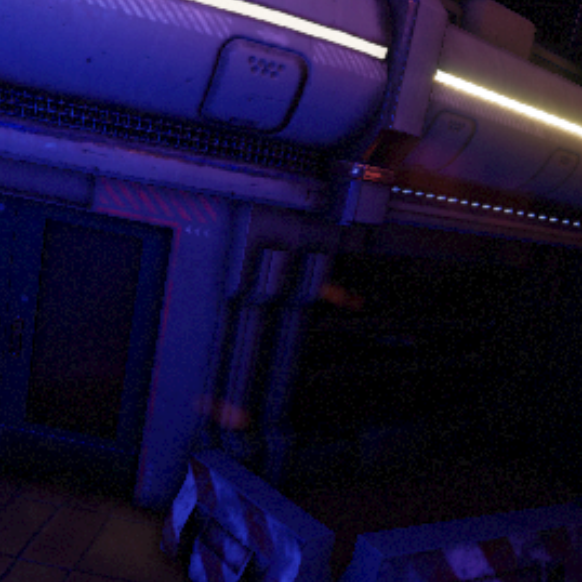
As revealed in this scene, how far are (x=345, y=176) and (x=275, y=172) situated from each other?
1.83 feet

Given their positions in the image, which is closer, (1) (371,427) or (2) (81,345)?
(2) (81,345)

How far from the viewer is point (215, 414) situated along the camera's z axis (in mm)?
6214

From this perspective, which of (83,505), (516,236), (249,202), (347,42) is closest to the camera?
(347,42)

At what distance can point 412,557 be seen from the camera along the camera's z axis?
4.81 metres

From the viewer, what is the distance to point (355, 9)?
496 centimetres

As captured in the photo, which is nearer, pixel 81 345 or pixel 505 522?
pixel 505 522

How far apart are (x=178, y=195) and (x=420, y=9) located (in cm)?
235

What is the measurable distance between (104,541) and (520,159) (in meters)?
5.16

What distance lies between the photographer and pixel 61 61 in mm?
4459

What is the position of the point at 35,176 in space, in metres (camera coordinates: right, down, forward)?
(-2.18, -0.95, 6.01)

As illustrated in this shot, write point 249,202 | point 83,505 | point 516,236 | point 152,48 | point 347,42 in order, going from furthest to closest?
point 516,236, point 83,505, point 249,202, point 347,42, point 152,48

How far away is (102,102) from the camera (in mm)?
4782

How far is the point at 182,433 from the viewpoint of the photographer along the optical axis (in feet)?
20.4

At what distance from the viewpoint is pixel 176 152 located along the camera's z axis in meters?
4.98

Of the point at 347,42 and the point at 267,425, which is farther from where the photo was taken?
the point at 267,425

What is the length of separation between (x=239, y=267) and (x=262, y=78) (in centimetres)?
163

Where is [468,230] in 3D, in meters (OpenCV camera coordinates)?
(1.78, -0.58, 7.02)

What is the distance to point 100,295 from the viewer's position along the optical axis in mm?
6193

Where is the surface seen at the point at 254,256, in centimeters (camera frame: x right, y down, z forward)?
(-31, -26, 583)

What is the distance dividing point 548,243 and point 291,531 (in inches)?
198

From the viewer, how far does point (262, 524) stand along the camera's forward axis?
4.99 m

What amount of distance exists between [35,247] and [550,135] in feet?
16.2
